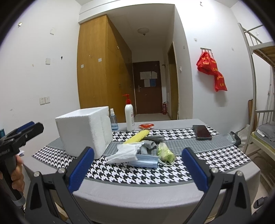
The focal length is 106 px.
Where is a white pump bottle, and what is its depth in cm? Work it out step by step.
Pixel: (129, 117)
Edges: (127, 94), (130, 131)
Apparent size = √((130 - 127)² + (131 - 94)²) = 37 px
Real size ≈ 19.9 cm
Depth = focal length × real size / apparent size = 106 × 19.9 / 37 = 57.0 cm
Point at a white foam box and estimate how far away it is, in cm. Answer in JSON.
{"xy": [84, 131], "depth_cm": 30.4}
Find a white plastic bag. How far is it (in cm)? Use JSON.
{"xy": [125, 152], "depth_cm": 28.6}
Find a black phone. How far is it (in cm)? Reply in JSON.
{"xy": [202, 132], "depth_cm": 43.2}
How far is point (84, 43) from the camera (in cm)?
138.0
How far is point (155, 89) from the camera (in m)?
3.893
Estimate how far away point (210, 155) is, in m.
0.281
